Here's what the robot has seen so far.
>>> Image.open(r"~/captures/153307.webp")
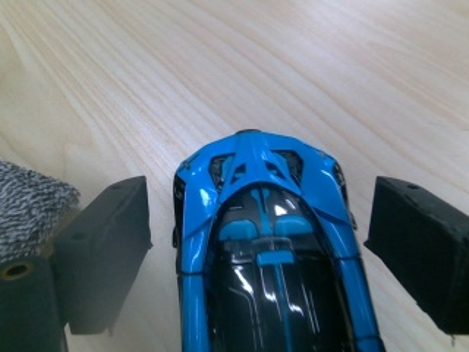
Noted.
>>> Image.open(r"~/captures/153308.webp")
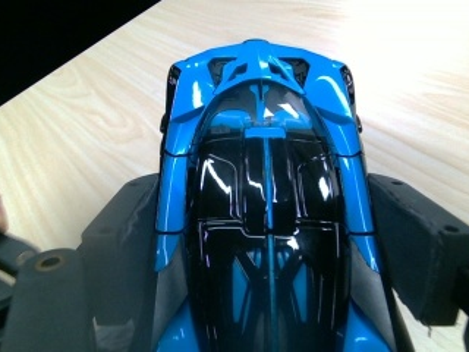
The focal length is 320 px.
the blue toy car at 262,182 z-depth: 78 mm
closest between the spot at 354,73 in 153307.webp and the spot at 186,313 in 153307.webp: the spot at 186,313 in 153307.webp
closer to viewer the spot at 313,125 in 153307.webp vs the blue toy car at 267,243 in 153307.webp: the blue toy car at 267,243 in 153307.webp
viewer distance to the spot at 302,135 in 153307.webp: 159 mm
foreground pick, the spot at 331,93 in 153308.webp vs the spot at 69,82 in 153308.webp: the spot at 331,93 in 153308.webp
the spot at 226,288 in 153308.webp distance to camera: 75 mm
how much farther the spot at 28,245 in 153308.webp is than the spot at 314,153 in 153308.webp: 40 mm
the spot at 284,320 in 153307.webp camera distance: 90 mm
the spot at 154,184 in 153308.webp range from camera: 82 mm
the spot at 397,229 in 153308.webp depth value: 78 mm
